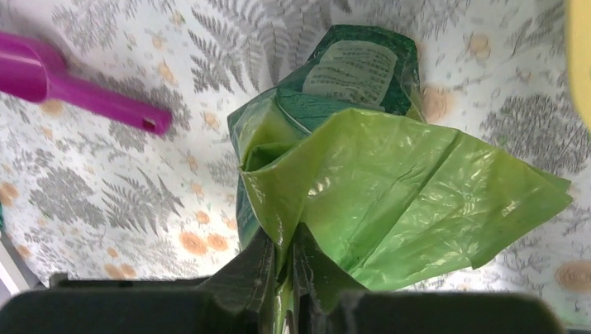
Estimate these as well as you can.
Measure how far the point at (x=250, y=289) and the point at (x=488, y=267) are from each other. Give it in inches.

~13 inches.

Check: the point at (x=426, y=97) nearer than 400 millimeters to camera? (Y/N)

Y.

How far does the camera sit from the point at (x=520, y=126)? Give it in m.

~0.26 meters.

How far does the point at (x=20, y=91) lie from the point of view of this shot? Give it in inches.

~14 inches.

